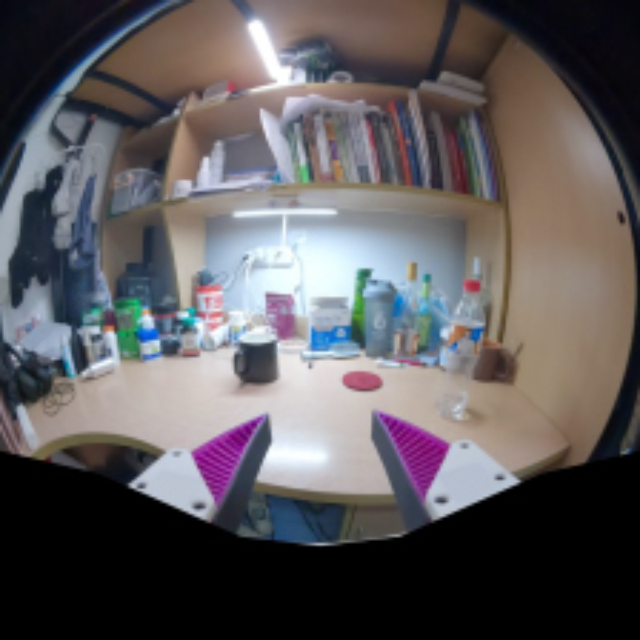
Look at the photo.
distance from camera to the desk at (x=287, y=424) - 39.8 centimetres
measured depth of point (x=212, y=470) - 8.1 centimetres
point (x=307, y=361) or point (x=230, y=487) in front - Point (x=230, y=487)
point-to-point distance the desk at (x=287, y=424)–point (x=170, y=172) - 80.7 centimetres
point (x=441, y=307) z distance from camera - 72.6 centimetres
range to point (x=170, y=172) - 58.9 centimetres
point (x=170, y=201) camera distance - 58.6 centimetres
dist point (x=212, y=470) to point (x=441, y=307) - 77.8 centimetres
